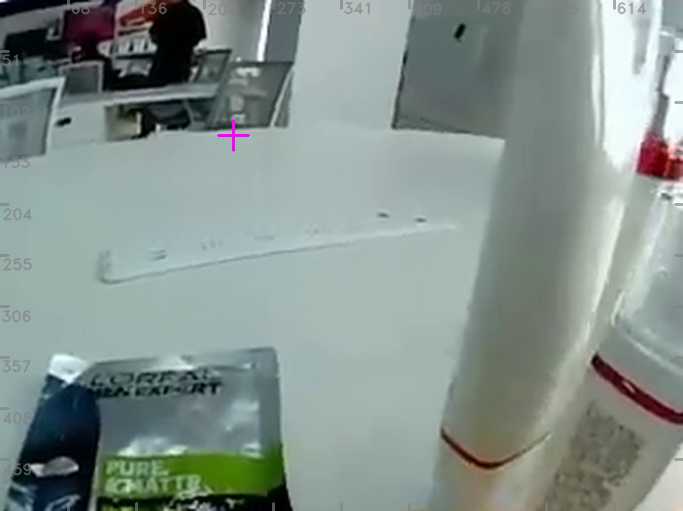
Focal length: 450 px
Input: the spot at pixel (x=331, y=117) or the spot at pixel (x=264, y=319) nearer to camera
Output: Should be the spot at pixel (x=264, y=319).
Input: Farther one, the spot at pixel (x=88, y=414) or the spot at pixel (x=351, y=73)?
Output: I'd go with the spot at pixel (x=351, y=73).
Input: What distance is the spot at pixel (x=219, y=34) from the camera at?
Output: It's 5.04 m away.
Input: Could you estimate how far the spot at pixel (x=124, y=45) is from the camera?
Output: Depth: 3.52 m.
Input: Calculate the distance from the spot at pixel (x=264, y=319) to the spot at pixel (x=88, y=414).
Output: They're about 0.11 m apart.
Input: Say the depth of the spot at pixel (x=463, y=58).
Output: 2.94 m from the camera.
